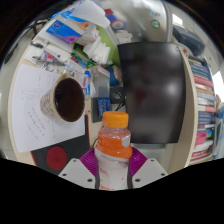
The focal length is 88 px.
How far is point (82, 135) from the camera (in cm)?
35.0
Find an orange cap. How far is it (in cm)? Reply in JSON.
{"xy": [115, 120], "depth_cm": 10.0}
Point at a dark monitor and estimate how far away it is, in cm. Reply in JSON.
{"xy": [153, 88], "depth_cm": 36.5}
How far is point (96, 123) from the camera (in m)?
0.470
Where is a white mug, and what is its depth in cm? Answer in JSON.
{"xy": [66, 100], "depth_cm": 20.9}
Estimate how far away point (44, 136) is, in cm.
17.4
